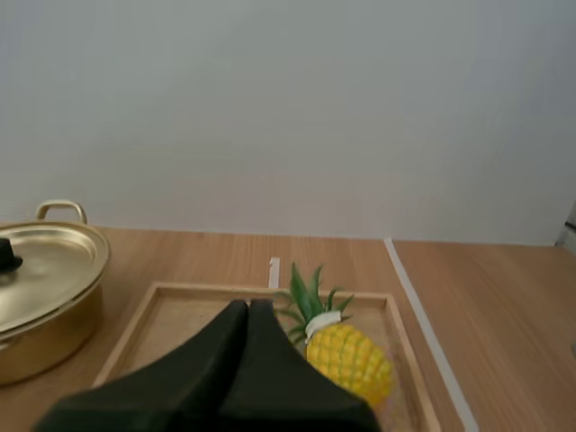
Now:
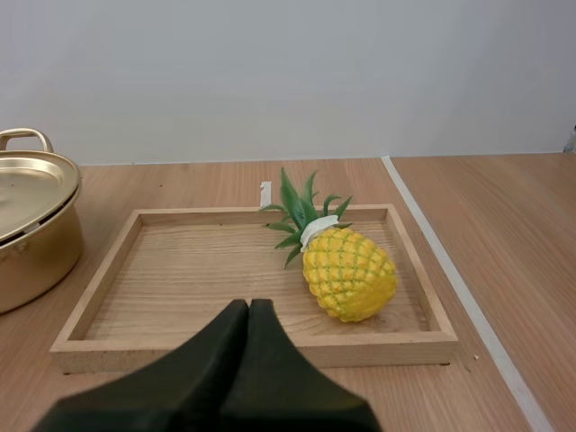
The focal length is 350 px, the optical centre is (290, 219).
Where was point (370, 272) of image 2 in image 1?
[367, 374]
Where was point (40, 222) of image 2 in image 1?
[73, 299]
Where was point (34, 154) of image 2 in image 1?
[71, 225]
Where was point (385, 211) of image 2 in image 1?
[384, 301]
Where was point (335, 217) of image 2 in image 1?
[338, 313]
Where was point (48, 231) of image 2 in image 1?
[77, 306]
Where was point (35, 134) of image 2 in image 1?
[73, 206]
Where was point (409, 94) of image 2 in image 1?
[411, 186]
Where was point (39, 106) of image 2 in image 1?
[76, 174]
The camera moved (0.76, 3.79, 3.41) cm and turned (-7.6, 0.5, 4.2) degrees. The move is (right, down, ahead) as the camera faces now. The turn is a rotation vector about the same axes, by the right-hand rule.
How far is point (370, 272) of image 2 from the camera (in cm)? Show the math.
Match in image 1: (367, 374)
Lens distortion: small
Without the rotation = (367, 374) rotated by (7.6, -0.5, -4.2) degrees = (369, 316)
Parallax in y = 316 - 272 = 44 px
Pixels from centre = 316 - 219 = 97 px
Depth = (focal length * move down - pixels from centre * move ahead) / parallax = (350 * 3.79 - 97 * 3.41) / 44 = (1326.5 - 330.77) / 44 = 995.73 / 44 = 22.6 cm
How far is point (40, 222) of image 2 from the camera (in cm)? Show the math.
Match in image 1: (73, 299)
Lens distortion: small
Without the rotation = (73, 299) rotated by (7.6, -0.5, -4.2) degrees = (79, 267)
Parallax in y = 267 - 222 = 45 px
Pixels from centre = 267 - 219 = 48 px
Depth = (focal length * move down - pixels from centre * move ahead) / parallax = (350 * 3.79 - 48 * 3.41) / 45 = (1326.5 - 163.68) / 45 = 1162.82 / 45 = 25.8 cm
